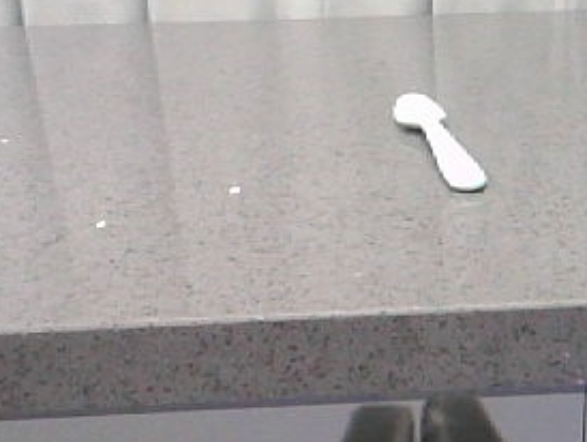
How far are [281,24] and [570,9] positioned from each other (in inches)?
11.11

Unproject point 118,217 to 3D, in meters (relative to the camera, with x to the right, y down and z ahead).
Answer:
(-0.089, -0.002, 0.563)

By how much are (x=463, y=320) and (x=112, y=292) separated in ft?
0.504

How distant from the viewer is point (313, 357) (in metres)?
0.451

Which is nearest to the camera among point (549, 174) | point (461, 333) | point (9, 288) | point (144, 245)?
point (461, 333)

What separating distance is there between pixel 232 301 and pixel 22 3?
2.251ft

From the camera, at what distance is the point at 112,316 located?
1.489 ft

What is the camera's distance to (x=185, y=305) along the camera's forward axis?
18.13 inches

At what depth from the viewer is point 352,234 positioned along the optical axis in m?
0.520

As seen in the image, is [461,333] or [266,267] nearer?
[461,333]

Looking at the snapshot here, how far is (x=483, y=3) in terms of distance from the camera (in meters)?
1.029

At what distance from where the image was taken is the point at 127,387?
459mm

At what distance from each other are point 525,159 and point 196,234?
7.97 inches

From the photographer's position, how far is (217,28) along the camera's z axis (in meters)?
1.002

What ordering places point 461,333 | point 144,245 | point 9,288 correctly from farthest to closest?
point 144,245
point 9,288
point 461,333

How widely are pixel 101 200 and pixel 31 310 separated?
13.2cm

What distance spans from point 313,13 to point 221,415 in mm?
644

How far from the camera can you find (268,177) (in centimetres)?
60.9

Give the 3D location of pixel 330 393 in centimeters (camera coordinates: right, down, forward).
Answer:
(1.6, 7.4, 45.7)

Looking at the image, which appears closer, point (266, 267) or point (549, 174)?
point (266, 267)

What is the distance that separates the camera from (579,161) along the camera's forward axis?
1.971 feet

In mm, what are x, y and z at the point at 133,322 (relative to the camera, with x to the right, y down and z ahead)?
(-65, 42, 449)

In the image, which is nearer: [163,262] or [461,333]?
[461,333]
